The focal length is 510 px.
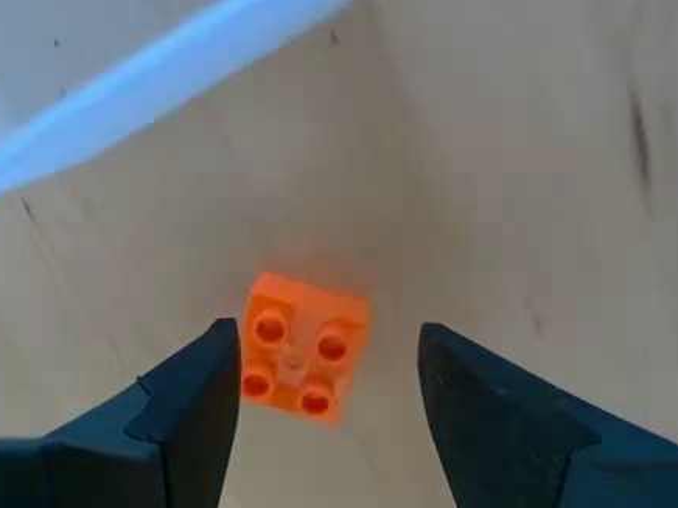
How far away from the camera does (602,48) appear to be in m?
0.132

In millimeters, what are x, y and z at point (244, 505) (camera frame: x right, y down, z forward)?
(-31, 83, 162)

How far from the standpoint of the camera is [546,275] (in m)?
0.145

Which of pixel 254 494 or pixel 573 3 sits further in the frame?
pixel 254 494

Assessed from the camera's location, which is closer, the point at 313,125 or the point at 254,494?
the point at 313,125

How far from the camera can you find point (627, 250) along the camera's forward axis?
14.3 cm

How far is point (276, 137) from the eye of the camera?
136 mm

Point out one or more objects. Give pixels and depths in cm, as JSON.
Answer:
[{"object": "small orange block", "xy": [304, 347], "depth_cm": 12.9}]

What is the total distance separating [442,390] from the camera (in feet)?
0.302

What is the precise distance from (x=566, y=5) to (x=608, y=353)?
3.66 inches

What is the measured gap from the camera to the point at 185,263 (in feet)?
0.472

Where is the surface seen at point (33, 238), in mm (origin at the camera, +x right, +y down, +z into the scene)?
(-92, -5, 142)

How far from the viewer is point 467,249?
0.143 metres

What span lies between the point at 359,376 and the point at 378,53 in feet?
0.297

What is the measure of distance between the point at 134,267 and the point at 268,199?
0.045m

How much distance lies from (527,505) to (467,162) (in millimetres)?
91

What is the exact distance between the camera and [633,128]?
0.446 feet
